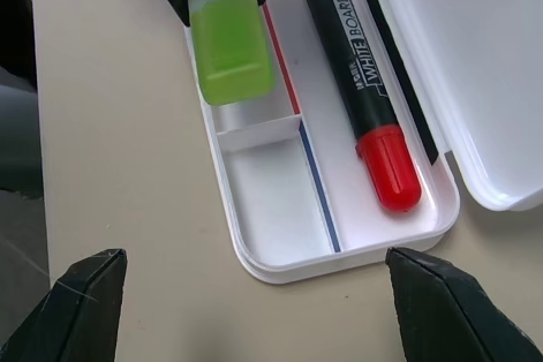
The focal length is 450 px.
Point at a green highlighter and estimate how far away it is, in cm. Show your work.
Location: (229, 40)
Edges: (191, 36), (262, 25)
Size in the image = √((262 − 191)² + (36 − 25)²) = 72 px
Actual size ≈ 2.8 cm
Distance from the camera = focal length × actual size / size in the image = 450 × 2.8 / 72 = 17.5 cm
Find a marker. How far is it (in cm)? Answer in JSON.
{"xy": [383, 152], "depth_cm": 17.7}
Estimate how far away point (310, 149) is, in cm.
18.2
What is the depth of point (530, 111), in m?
0.145
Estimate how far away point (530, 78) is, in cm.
14.4
